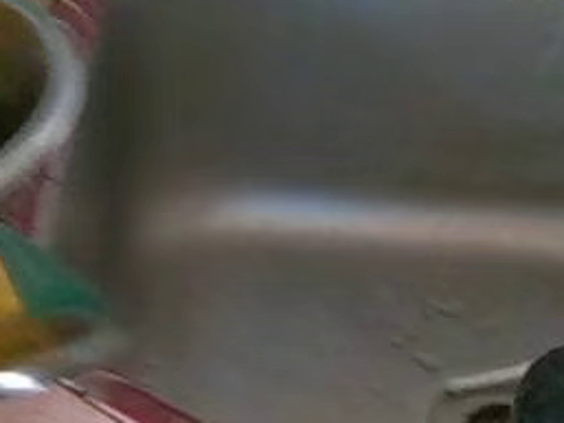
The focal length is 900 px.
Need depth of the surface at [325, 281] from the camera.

44.0 centimeters

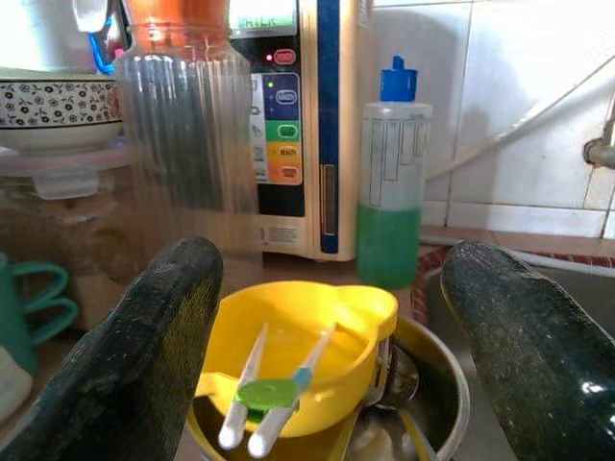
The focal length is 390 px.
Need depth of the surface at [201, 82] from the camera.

25.1 centimeters

